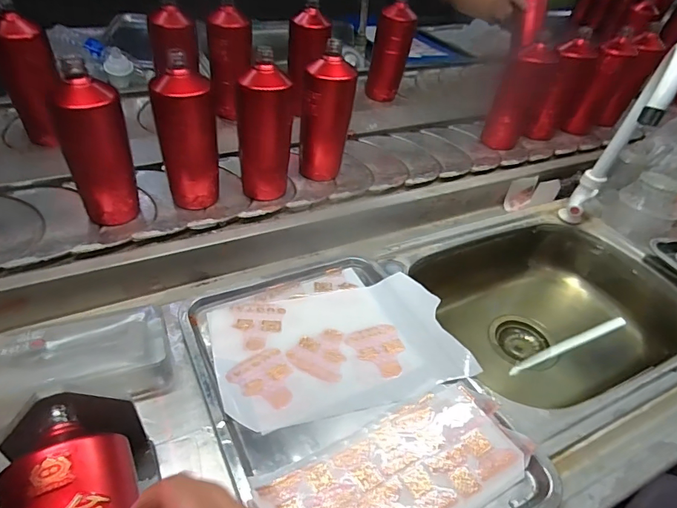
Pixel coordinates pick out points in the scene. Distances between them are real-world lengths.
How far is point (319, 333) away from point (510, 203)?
54.1 cm

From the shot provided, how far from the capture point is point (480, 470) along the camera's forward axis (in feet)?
1.392

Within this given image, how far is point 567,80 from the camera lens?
0.935 m

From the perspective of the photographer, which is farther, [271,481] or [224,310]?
[224,310]

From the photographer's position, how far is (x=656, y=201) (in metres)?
0.766

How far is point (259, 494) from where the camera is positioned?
36.3 cm

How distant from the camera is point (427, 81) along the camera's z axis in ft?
3.867

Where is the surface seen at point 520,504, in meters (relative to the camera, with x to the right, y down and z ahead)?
(0.169, 0.234, 0.403)

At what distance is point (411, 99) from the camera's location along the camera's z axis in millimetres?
1092

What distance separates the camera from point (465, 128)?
3.364ft

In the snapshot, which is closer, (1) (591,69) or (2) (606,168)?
(2) (606,168)

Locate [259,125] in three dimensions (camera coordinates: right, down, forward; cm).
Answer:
(-11.7, -18.9, 63.7)

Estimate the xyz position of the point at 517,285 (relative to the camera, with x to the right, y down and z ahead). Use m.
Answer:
(0.303, 0.055, 0.755)

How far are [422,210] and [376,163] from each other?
146mm

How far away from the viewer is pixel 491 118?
37.14 inches

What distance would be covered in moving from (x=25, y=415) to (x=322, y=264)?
1.298 ft

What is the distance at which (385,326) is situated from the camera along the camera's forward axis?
0.550m

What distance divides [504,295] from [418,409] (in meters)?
0.357

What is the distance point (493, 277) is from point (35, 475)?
79.2cm

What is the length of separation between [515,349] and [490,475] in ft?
1.105

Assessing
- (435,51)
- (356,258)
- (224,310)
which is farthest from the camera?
(435,51)

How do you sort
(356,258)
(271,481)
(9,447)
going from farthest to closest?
(356,258), (271,481), (9,447)

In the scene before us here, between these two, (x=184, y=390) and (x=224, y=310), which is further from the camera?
(x=224, y=310)
